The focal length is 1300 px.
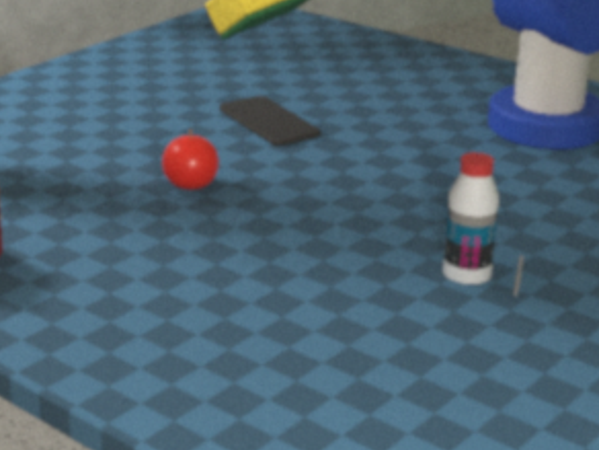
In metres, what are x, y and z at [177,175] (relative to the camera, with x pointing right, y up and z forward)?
(-0.133, 0.054, 1.420)

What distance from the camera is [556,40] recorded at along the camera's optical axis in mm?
1532

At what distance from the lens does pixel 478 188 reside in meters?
1.24

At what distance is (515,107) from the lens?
1600mm

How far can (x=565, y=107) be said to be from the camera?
1.58 metres

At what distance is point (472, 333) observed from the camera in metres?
1.20

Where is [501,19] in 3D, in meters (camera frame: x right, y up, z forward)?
(0.240, 0.246, 1.588)

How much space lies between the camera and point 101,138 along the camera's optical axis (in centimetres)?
157.3

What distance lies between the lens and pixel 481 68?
1.83 metres

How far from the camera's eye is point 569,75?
5.134 ft

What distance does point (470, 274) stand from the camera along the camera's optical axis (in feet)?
4.18
